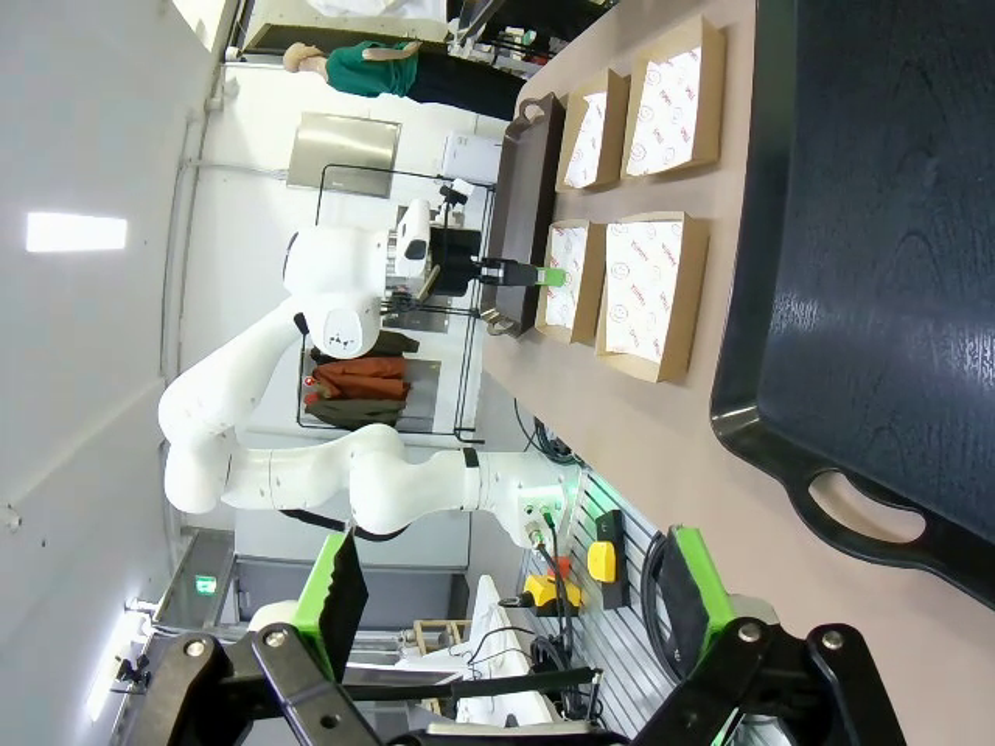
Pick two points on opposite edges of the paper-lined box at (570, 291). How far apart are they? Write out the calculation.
Real size ≈ 15.4 cm
Opposite edges: (563, 342), (582, 219)
Apparent size = √((582 - 563)² + (342 - 219)²) = 124 px
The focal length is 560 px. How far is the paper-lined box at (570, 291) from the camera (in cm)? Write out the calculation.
Depth = focal length · real size / apparent size = 560 · 15.4 / 124 = 69.5 cm
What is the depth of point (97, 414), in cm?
266.8
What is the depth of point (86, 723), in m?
2.137
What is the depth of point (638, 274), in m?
0.512
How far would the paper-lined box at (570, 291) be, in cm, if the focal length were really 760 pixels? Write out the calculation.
Depth = focal length · real size / apparent size = 760 · 15.4 / 124 = 94.4 cm
